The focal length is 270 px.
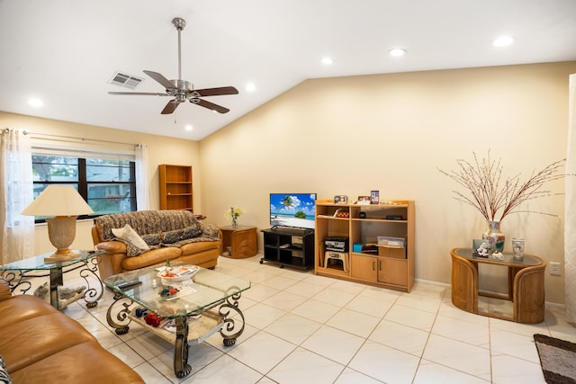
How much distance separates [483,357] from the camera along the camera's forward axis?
207 cm

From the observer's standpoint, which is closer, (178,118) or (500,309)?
(500,309)

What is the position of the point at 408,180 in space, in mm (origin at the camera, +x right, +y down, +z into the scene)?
(1596, -155, 3607)

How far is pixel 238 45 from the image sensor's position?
3273 millimetres

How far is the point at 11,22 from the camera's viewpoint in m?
2.48

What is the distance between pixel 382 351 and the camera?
2.16 meters

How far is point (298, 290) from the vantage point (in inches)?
135

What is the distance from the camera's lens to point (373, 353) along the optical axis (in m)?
2.13

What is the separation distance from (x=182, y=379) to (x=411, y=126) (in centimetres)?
362

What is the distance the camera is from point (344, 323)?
260 cm

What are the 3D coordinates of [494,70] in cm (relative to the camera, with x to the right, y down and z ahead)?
(234, -138, 308)

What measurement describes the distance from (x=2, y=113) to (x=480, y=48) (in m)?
6.08

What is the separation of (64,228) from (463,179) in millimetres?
4458

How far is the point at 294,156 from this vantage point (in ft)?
15.2

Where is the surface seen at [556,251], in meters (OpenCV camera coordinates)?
(2.82, 0.62, 2.86)

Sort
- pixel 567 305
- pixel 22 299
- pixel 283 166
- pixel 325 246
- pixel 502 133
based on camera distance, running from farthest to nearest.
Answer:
1. pixel 283 166
2. pixel 325 246
3. pixel 502 133
4. pixel 567 305
5. pixel 22 299

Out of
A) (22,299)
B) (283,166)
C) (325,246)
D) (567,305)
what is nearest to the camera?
(22,299)

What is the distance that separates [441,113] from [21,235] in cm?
597

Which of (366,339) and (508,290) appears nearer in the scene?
(366,339)

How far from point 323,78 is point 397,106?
1251 millimetres

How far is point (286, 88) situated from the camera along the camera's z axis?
15.0ft

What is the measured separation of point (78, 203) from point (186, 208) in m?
3.31

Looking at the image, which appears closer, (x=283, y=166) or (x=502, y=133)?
(x=502, y=133)
